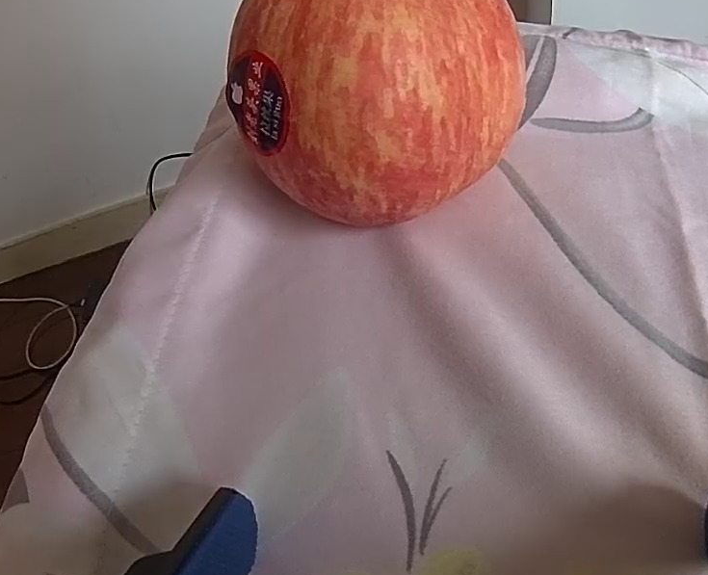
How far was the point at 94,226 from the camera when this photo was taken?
0.923 m

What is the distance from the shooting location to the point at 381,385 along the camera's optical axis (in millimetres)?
135

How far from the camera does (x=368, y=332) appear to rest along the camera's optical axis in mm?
145

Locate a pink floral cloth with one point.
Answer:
[683, 306]

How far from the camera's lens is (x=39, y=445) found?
13.3 centimetres

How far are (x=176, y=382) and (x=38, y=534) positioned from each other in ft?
0.171

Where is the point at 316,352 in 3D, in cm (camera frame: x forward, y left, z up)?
(14.4, 0.9, -1.5)

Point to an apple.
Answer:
[380, 80]

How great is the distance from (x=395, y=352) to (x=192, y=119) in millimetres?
786

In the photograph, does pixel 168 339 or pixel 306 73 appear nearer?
pixel 306 73

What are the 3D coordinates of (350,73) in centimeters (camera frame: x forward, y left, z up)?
(12.5, 0.2, 4.7)

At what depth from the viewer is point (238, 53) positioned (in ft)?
0.463

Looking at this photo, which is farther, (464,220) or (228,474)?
(464,220)

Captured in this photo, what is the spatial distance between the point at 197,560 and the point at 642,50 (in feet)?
0.675

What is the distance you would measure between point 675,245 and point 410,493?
98 millimetres

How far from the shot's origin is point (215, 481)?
0.414ft

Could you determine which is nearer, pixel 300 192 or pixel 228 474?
pixel 228 474

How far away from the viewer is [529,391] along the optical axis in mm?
126

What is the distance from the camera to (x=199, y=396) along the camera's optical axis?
0.460ft
